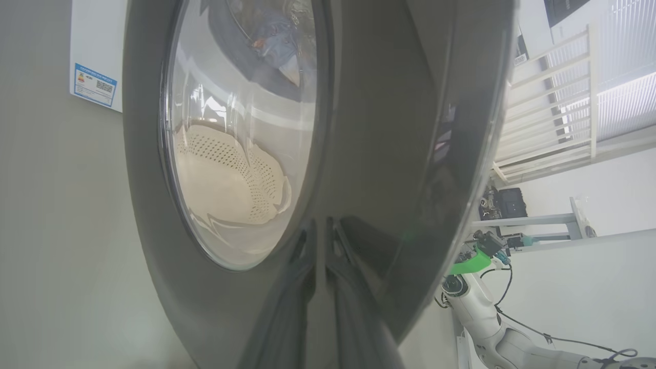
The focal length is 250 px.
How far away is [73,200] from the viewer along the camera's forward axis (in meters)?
0.449

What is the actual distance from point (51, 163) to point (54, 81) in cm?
15.2

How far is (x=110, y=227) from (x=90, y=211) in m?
0.047

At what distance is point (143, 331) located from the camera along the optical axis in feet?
1.519

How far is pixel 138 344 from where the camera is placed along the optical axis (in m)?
0.450

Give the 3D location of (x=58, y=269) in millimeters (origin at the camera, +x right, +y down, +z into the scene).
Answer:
(-467, 155, 406)

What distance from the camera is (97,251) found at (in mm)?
453

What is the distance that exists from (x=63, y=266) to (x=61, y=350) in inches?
5.35

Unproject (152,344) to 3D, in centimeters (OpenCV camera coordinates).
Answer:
(-33.9, 31.9, 46.5)

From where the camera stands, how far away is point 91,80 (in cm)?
42.2

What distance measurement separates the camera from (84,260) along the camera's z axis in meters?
0.436

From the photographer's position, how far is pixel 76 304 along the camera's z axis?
1.335ft

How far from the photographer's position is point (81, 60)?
0.381m

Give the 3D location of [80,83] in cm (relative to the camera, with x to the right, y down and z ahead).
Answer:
(-44.6, -17.7, 42.5)

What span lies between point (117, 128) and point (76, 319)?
380 millimetres

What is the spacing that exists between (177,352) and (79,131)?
1.620 feet

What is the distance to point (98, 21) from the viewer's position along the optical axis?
0.323 m
